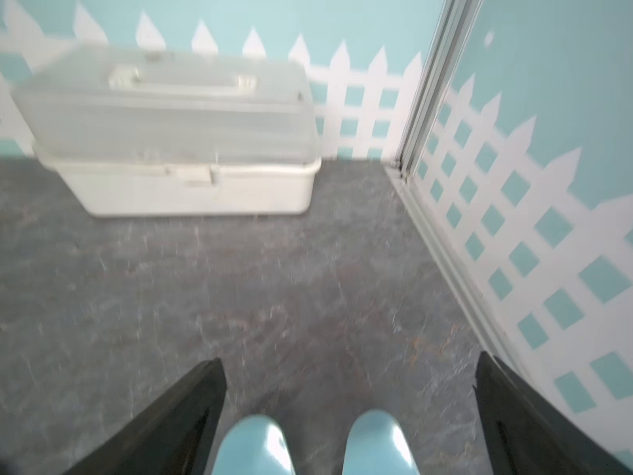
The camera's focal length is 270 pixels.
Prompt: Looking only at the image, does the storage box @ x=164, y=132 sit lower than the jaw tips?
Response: No.

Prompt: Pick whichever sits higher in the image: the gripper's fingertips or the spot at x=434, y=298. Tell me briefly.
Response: The spot at x=434, y=298 is higher in the image.

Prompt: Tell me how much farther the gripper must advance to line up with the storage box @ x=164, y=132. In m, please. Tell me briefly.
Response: Approx. 0.203 meters.

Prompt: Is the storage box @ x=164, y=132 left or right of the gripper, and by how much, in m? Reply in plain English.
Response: 0.176 meters to the left to line up with the storage box @ x=164, y=132.

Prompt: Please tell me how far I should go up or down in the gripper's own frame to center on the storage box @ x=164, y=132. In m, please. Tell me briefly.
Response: I'd say 0.052 meters up.

